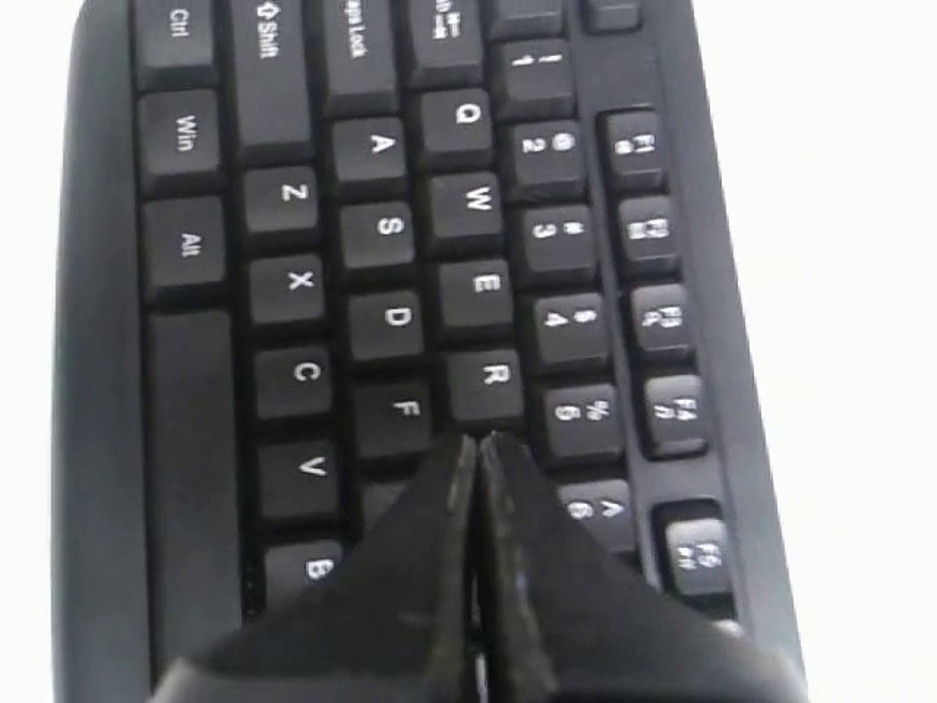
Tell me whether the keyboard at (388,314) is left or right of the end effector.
left
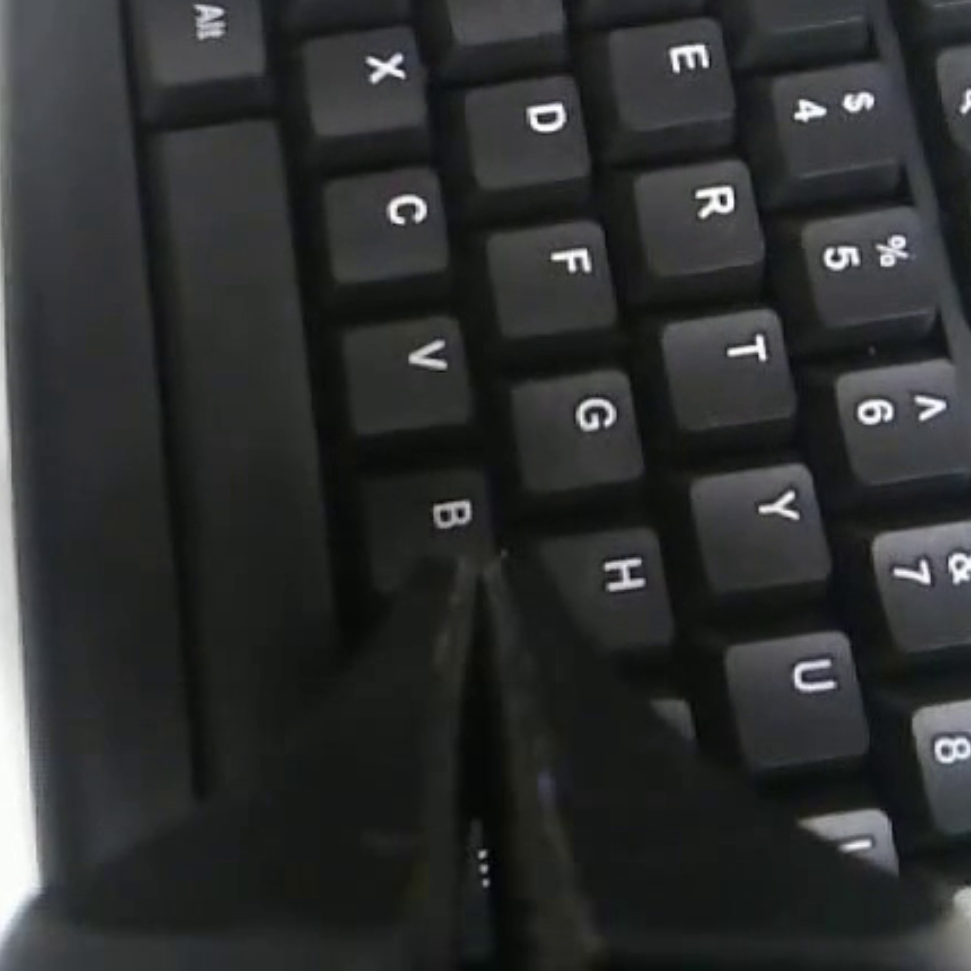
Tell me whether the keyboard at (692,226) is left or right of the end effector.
right
